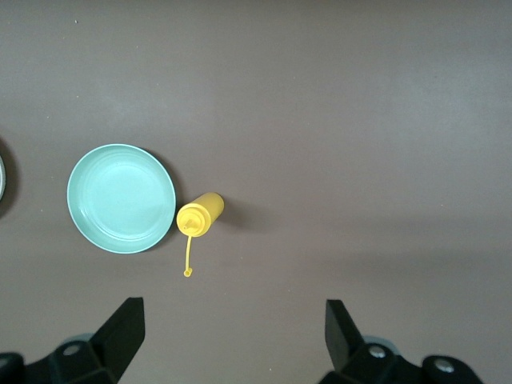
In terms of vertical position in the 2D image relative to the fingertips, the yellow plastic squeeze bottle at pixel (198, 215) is further up.
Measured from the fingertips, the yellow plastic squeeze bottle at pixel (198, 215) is 26.3 cm away.
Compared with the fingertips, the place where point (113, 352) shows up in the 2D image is lower.
